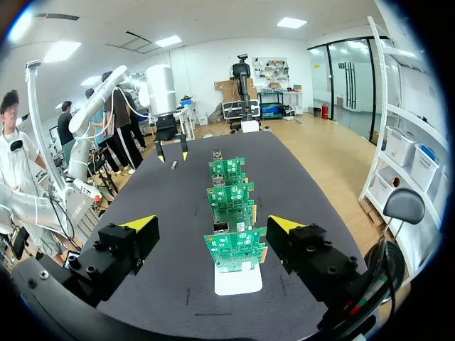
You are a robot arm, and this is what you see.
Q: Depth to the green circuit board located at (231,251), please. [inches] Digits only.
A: 6.1
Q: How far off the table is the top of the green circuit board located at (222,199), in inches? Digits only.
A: 5.5
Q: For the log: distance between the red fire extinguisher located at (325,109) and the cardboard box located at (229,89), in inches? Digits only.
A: 106.7
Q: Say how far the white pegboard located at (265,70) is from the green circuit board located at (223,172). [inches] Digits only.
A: 165.2
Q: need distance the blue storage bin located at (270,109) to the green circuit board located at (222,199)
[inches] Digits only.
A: 152.7
